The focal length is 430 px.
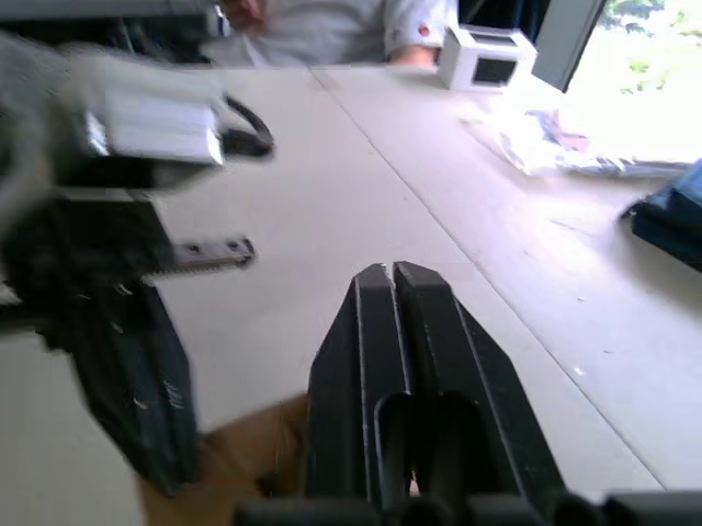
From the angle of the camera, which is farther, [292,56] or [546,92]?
[292,56]

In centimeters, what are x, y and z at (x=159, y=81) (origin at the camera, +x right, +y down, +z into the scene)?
(-5.1, -4.7, 11.1)

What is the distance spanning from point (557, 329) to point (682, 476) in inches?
3.79

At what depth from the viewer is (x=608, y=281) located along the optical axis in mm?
319

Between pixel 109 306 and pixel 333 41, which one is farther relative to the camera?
pixel 333 41

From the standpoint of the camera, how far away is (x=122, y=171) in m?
0.113

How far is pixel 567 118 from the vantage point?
0.484 metres

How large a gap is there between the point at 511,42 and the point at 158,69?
625 millimetres

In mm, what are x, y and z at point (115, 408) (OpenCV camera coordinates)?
(-68, 42, 121)

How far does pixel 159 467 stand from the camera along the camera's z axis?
0.118 meters

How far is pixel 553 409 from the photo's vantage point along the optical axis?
23.1cm

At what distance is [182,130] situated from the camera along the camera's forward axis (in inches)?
4.43

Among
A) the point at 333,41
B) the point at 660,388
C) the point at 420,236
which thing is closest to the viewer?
the point at 660,388

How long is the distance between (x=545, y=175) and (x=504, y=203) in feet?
0.264

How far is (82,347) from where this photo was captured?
128mm

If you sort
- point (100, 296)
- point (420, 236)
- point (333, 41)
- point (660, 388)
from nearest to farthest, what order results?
1. point (100, 296)
2. point (660, 388)
3. point (420, 236)
4. point (333, 41)

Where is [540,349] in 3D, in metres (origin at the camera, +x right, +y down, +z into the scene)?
(0.115, 0.054, 0.263)

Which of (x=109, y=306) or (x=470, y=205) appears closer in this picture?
(x=109, y=306)

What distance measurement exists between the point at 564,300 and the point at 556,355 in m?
0.055

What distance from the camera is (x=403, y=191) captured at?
0.382 meters

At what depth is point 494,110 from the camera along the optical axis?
521 millimetres

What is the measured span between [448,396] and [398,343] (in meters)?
0.011

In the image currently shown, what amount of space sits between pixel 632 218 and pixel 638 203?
1.5cm
